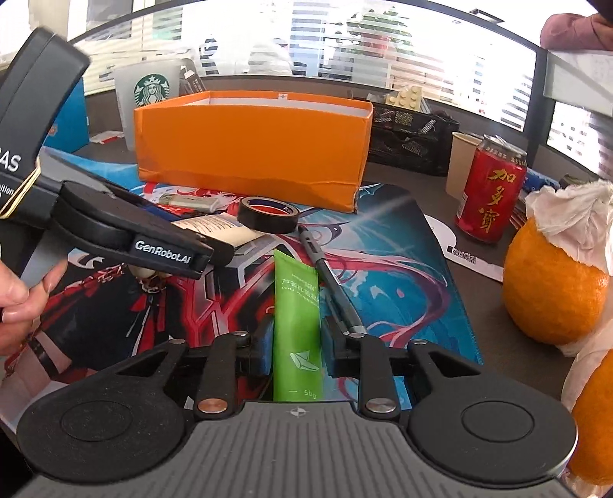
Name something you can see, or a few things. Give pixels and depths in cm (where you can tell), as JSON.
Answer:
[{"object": "green tube", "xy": [297, 306], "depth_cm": 14.3}, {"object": "grey pen", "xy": [333, 279], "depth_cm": 19.9}, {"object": "black mesh organizer", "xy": [414, 137]}]

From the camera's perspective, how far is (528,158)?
0.452m

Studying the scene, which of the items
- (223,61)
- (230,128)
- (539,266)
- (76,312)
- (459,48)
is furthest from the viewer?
(223,61)

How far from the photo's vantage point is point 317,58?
481 mm

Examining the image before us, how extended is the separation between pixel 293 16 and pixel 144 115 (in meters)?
0.390

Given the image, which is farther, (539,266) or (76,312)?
(76,312)

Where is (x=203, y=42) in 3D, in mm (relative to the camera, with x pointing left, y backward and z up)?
(208, -495, 483)

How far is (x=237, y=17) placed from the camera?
45.0 cm

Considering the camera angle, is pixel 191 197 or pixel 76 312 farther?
pixel 191 197

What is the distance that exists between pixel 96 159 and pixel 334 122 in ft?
1.593

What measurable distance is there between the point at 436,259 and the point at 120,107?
0.581 meters

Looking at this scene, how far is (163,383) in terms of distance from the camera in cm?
6.1

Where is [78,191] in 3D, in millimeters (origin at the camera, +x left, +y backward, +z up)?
(90, -93, 27)

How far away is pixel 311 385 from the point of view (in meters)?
0.117

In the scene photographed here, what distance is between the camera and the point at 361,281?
214 mm

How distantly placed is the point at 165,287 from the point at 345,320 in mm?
130

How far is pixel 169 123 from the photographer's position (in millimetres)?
286

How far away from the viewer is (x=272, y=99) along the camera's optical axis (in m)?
0.423
